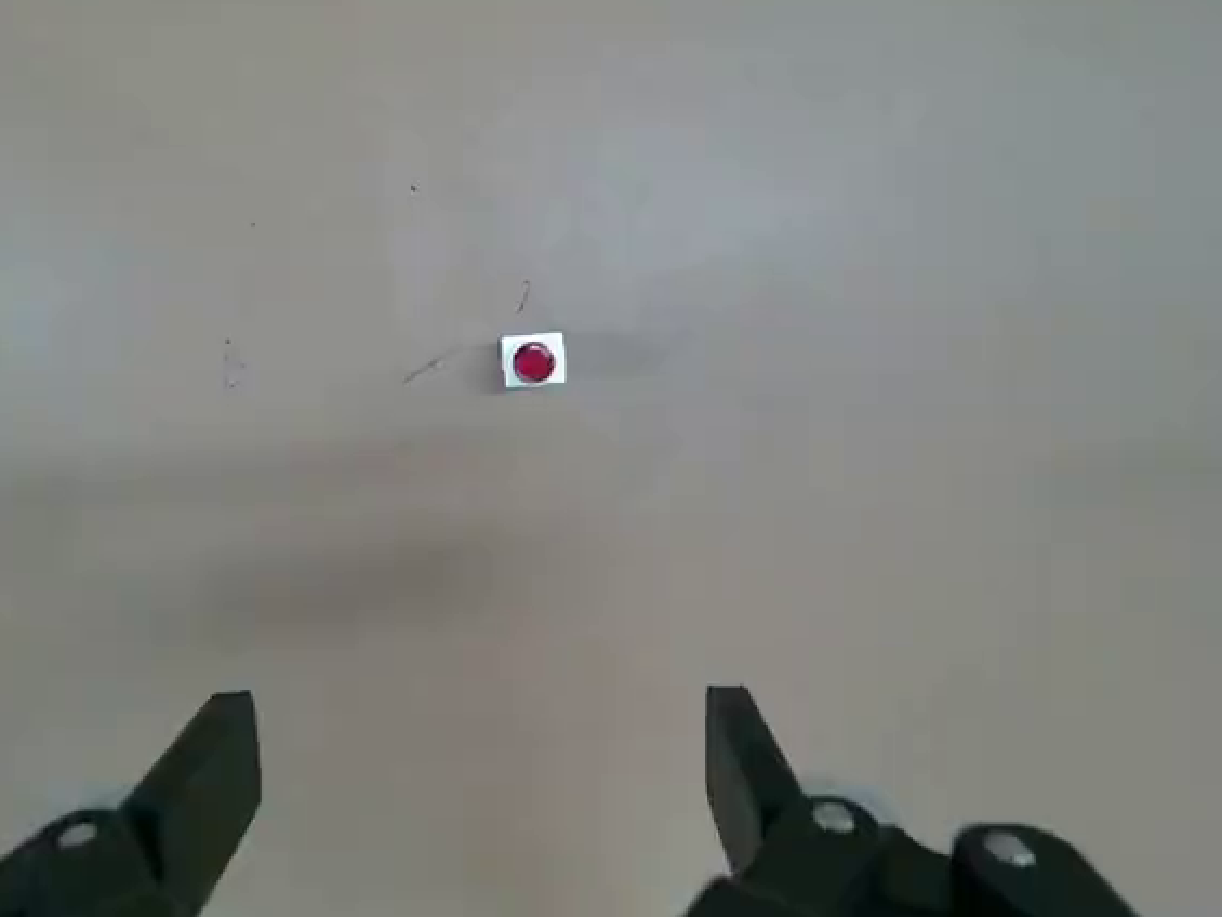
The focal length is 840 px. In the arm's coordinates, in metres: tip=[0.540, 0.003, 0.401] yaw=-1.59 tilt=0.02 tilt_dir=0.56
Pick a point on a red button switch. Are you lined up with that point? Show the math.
Red button switch: pixel (535, 362)
Where the gripper would land: (532, 433)
Offset right in the image ≈ 0.003 m
Offset up in the image ≈ 0.049 m
Image right, in the arm's axes = (cos(yaw), sin(yaw)) = (cos(-1.59), sin(-1.59)) = (-0.019, -1.000)
Image up, in the arm's axes = (-sin(yaw), cos(yaw)) = (1.000, -0.019)
Move = offset right * image right + offset up * image up = 0.003 * (-0.019, -1.000) + 0.049 * (1.000, -0.019) = (0.049, -0.004) m
New position = tip + move = (0.540, 0.003) + (0.049, -0.004) = (0.589, -0.001) m
Distance to move = sqrt(0.049^2 + (-0.004)^2) = 0.049 m
Lined up (within 0.02 m)? 0.049 >= 0.02, so no
